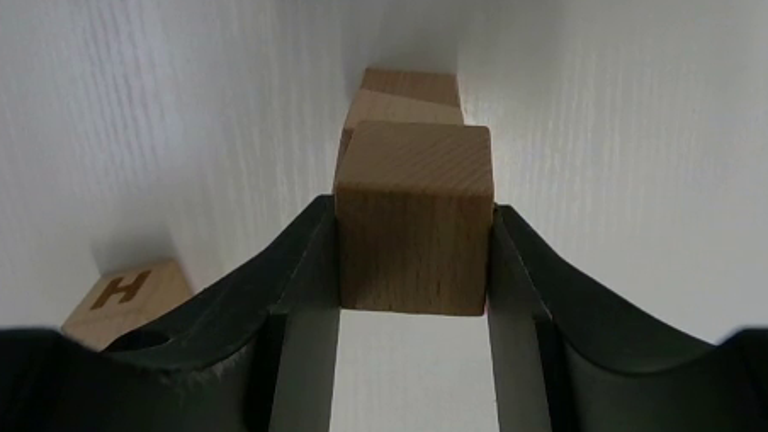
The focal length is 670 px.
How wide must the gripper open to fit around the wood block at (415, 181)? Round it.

A gripper closing on the wood block at (415, 181) needs an opening of about 3 cm.

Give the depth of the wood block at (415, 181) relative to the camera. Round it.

The camera is separated from the wood block at (415, 181) by 13 cm.

